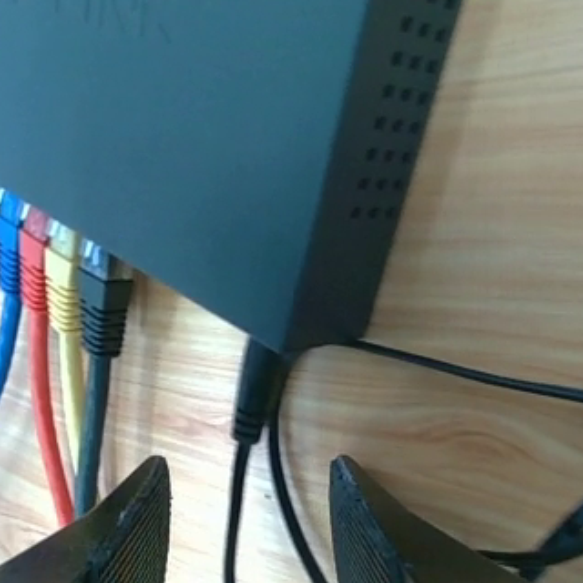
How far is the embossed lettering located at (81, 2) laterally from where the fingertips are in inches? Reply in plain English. I'd say 1.4 in left.
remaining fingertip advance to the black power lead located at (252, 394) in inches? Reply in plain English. 0.4 in more.
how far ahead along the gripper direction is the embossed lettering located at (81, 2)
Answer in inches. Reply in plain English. I'd say 2.9 in.
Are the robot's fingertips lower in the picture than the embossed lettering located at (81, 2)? Yes.
